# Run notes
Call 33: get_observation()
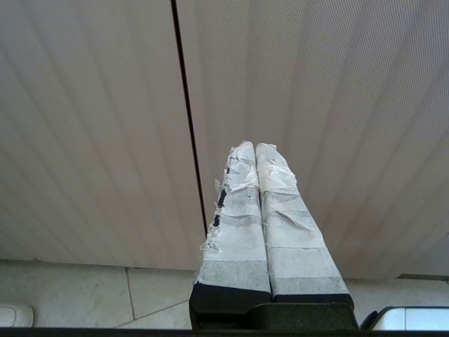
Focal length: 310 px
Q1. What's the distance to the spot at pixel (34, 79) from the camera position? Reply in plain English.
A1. The depth is 31.6 centimeters.

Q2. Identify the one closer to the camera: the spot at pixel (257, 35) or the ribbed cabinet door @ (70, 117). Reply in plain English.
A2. Should be the spot at pixel (257, 35).

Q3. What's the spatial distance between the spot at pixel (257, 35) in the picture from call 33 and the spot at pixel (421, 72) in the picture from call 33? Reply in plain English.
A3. I'd say 15.8 centimeters.

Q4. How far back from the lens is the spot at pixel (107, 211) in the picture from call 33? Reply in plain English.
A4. Around 51.6 centimeters.

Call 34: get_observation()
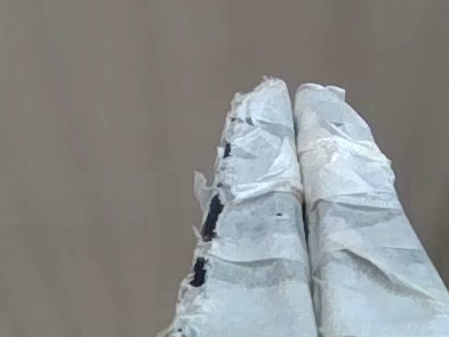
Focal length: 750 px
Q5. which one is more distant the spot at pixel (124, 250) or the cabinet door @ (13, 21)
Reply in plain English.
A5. The spot at pixel (124, 250) lies farther out.

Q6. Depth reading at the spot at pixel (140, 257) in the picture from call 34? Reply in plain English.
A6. It's about 48.4 centimeters away.

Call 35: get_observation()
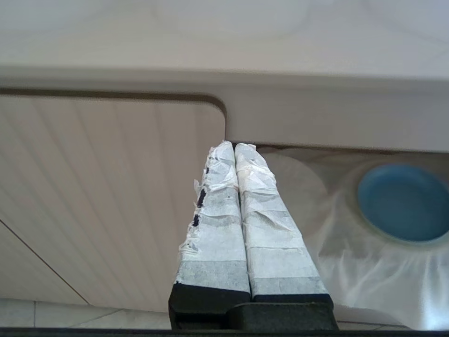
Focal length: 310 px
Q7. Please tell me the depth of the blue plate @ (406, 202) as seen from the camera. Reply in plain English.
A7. About 69.2 centimeters.

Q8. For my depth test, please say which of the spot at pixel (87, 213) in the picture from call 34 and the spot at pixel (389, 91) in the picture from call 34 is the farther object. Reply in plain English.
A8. The spot at pixel (87, 213) in the picture from call 34 is the farther one.

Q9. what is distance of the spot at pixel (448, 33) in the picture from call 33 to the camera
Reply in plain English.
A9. Around 24.8 centimeters.

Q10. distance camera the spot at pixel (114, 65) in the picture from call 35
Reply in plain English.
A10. About 27.5 centimeters from the camera.

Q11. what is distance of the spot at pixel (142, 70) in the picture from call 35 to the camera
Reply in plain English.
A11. Somewhere near 27.6 centimeters.

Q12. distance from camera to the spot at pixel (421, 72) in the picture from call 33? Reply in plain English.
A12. Roughly 27.6 centimeters from the viewpoint.

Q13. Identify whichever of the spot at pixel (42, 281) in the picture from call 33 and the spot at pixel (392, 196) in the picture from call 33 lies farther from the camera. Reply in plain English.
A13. The spot at pixel (42, 281) in the picture from call 33 is more distant.

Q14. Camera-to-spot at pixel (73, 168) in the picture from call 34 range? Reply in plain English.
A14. The camera is 41.3 centimeters from the spot at pixel (73, 168) in the picture from call 34.

